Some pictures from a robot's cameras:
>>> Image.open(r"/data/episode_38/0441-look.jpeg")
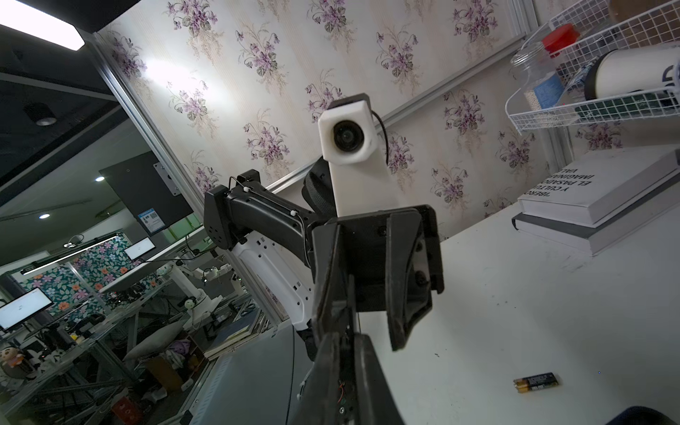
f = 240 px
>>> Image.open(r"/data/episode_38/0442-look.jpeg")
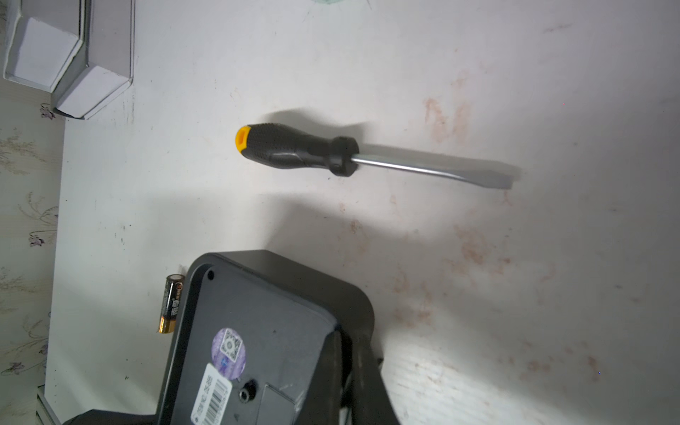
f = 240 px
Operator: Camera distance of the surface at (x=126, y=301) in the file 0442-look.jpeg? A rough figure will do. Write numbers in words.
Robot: Twenty-seven centimetres.
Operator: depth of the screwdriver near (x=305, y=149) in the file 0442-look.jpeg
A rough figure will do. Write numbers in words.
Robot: Thirteen centimetres.
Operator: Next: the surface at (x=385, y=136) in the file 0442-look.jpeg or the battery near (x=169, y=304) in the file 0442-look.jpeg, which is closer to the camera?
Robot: The surface at (x=385, y=136) in the file 0442-look.jpeg.
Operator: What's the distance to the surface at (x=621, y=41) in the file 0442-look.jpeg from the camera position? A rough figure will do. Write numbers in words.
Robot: Nine centimetres.
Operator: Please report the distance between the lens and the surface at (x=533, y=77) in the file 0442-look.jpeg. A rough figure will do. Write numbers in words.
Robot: Ten centimetres.
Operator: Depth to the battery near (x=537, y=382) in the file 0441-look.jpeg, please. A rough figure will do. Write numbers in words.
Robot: Thirty-two centimetres.
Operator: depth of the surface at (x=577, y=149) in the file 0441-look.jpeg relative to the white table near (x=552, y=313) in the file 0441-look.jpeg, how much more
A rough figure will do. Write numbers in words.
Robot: Twenty-eight centimetres.
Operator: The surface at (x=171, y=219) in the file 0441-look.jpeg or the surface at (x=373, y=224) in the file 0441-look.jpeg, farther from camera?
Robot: The surface at (x=171, y=219) in the file 0441-look.jpeg.
